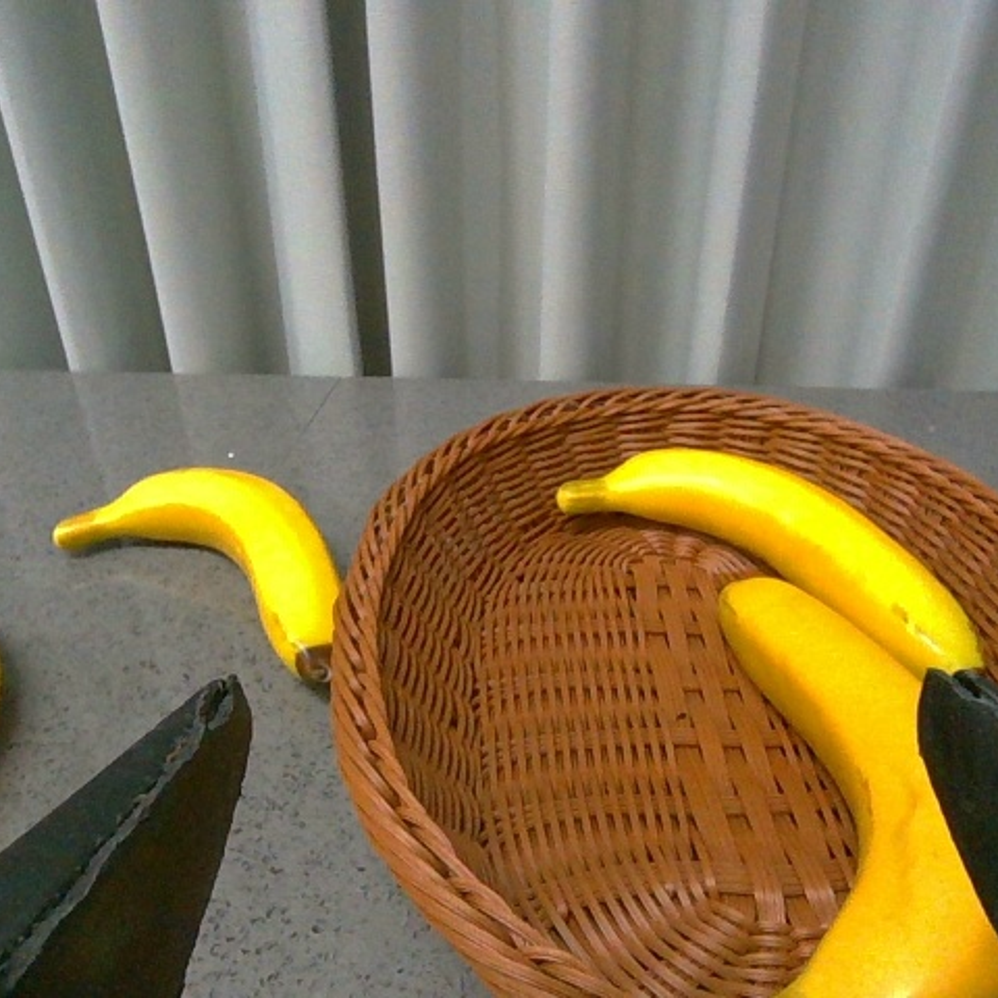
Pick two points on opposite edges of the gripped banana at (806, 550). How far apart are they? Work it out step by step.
True size ≈ 16.4 cm
Edge pixels: (620, 465), (971, 627)
Size in the image = sqrt((971 - 620)^2 + (627 - 465)^2) = 387 px
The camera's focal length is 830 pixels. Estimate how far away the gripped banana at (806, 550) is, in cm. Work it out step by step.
Distance from the camera = focal length * true size / size in the image = 830 * 16.4 / 387 = 35.2 cm
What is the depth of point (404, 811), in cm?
19.6
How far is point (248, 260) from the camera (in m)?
0.635
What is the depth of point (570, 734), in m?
0.292
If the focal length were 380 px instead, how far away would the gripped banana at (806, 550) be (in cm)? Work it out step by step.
Distance from the camera = focal length * true size / size in the image = 380 * 16.4 / 387 = 16.1 cm
